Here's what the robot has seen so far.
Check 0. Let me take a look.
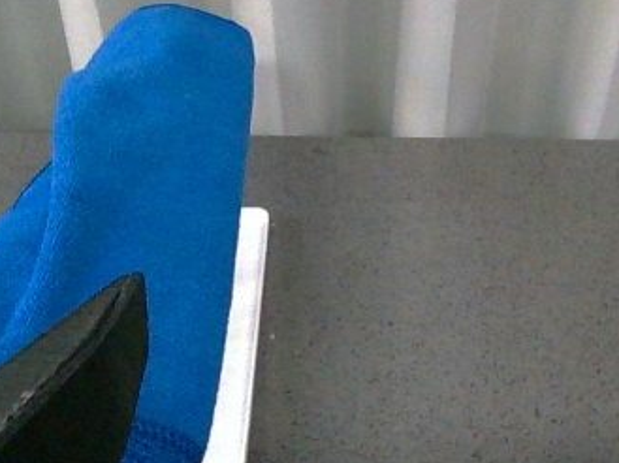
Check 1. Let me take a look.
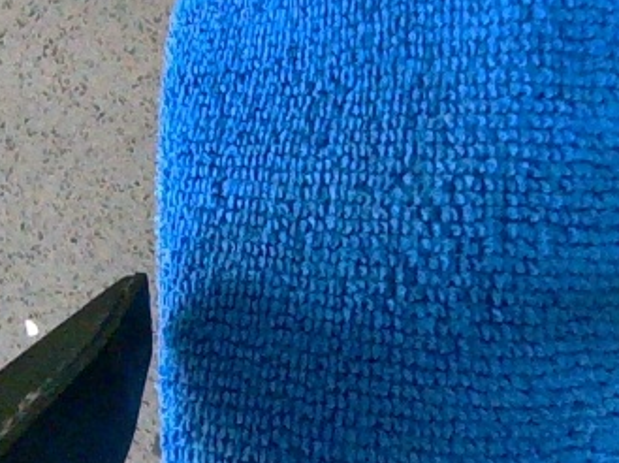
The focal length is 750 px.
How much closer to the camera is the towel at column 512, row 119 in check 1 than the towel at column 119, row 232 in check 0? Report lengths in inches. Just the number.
8.7
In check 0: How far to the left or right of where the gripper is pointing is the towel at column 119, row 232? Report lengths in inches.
4.6 left
